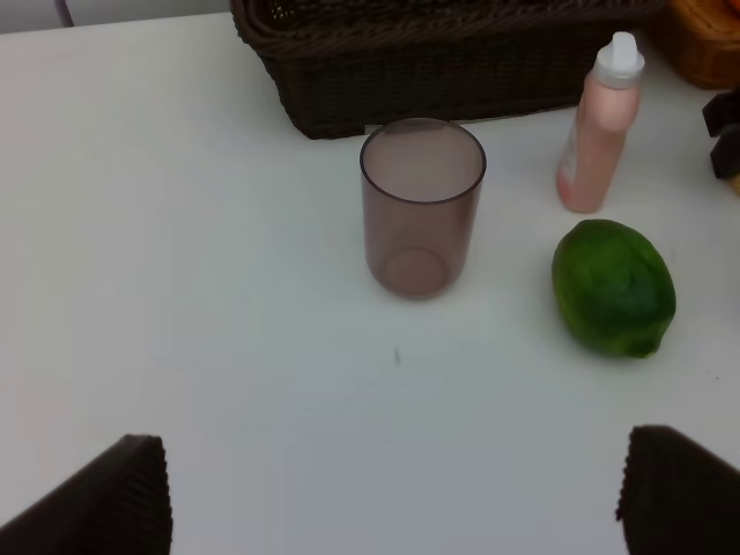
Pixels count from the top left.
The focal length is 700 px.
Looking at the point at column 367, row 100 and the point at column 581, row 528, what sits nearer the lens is the point at column 581, row 528.
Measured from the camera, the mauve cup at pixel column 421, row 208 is 39.1 centimetres away.
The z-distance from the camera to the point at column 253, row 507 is 37.7 centimetres.
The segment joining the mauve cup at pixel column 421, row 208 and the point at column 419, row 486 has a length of 15.2 centimetres.
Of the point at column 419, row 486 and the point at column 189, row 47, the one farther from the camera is the point at column 189, row 47.
